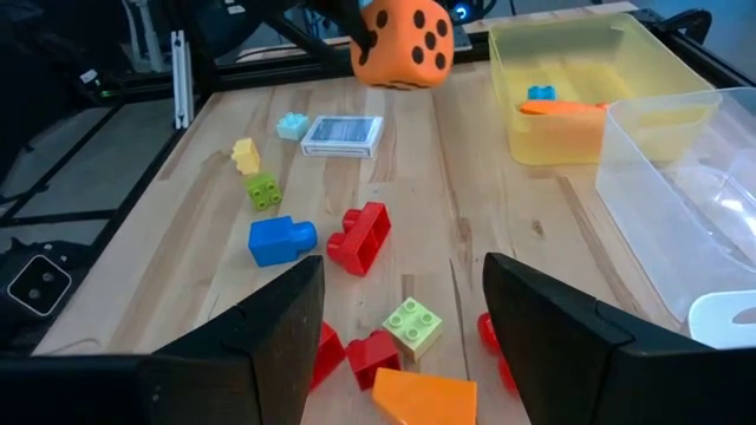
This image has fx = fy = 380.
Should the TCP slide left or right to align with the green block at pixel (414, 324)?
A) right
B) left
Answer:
A
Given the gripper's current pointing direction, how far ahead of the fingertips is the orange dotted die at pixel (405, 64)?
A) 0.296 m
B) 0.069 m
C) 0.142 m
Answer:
A
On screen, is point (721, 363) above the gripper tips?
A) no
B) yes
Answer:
A
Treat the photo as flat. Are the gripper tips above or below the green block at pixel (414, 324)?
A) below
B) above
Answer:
B
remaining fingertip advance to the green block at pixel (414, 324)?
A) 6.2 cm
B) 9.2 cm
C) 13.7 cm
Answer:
C
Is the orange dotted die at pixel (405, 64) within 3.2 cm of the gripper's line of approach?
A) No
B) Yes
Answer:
A
